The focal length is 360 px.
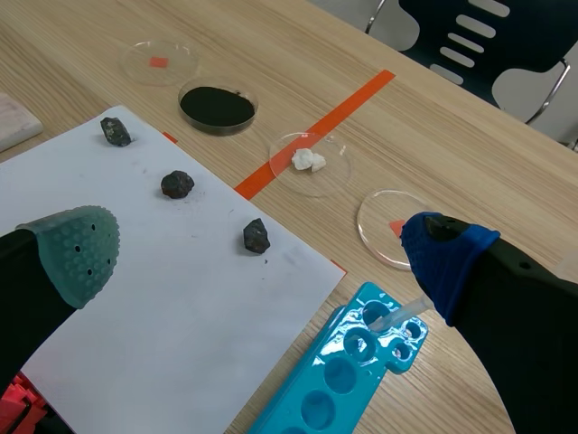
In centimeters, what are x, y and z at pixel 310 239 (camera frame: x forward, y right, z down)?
(33.2, 1.4, 2.3)

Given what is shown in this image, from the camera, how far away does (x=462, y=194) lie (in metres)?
0.402

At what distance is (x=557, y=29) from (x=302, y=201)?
0.906 meters

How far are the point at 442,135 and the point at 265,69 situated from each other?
24.6cm

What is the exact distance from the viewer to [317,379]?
195mm

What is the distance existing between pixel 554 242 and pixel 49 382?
484 millimetres

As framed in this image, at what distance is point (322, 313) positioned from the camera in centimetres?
29.3

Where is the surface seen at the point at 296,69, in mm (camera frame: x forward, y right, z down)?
(478, 2, -198)

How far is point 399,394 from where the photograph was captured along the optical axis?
0.880 ft

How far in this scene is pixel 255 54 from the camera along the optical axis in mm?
477

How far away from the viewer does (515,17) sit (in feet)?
2.917

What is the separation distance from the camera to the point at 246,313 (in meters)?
0.281

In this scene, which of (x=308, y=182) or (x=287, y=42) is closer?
(x=308, y=182)

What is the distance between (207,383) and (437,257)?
21.2 centimetres

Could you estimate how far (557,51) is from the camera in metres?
0.869

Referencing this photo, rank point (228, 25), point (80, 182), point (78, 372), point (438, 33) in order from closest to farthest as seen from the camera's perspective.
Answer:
point (78, 372) → point (80, 182) → point (228, 25) → point (438, 33)

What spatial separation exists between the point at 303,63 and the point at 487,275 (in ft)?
1.524

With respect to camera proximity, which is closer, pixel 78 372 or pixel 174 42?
pixel 78 372

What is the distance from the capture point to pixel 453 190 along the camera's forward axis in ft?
1.326

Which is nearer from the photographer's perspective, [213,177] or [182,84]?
[213,177]

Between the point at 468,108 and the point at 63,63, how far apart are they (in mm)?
523

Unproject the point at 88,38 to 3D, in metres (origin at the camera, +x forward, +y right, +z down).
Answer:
(0.432, -0.255, -0.219)

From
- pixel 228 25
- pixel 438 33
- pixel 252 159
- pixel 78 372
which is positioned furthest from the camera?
pixel 438 33
